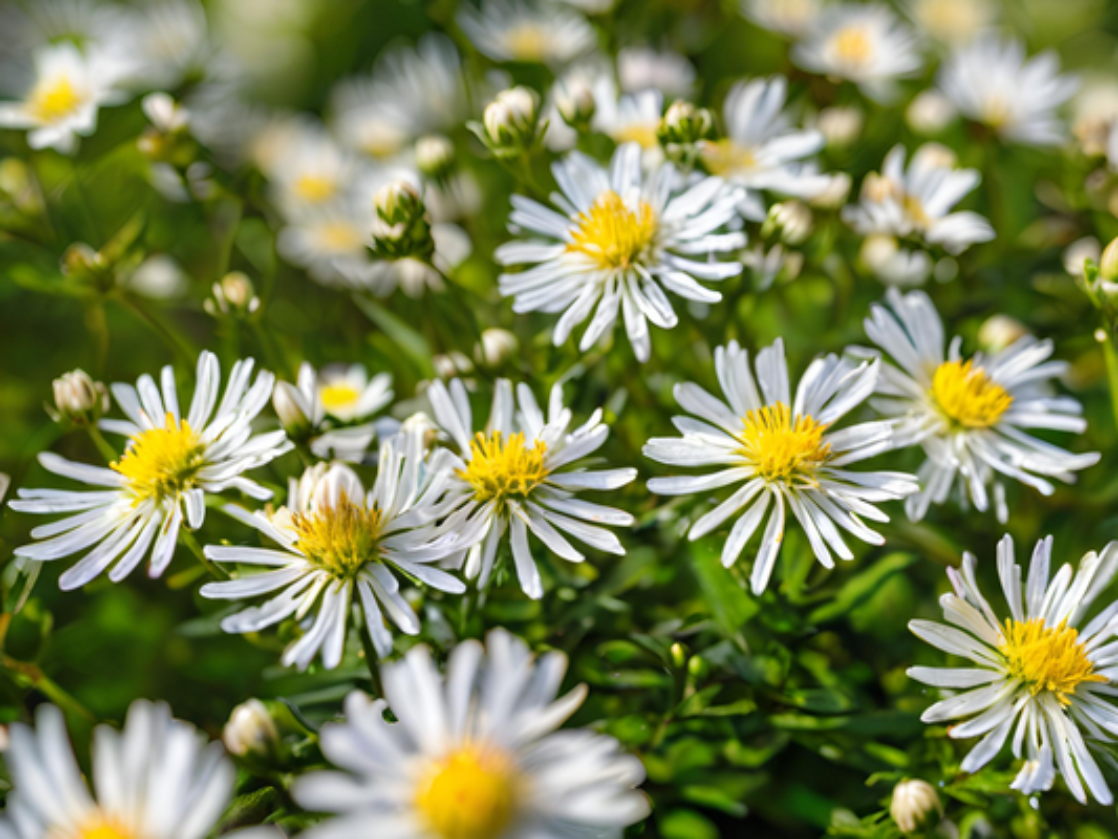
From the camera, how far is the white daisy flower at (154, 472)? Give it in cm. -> 12.5 cm
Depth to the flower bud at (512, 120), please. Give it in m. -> 0.139 m
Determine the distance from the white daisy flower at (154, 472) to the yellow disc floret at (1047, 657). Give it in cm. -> 7.9 cm
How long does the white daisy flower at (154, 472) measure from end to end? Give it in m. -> 0.027 m
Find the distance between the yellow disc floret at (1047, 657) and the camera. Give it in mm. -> 117 mm
